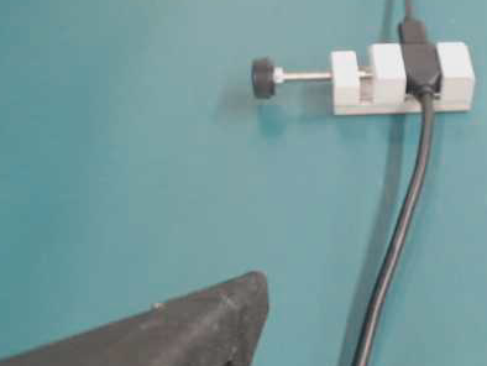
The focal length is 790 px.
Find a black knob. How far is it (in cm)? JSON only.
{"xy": [262, 69], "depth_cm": 34.6}
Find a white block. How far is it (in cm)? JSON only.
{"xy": [388, 77], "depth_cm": 34.3}
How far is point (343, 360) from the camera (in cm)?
29.5
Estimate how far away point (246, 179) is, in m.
0.34
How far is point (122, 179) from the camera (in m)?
0.34
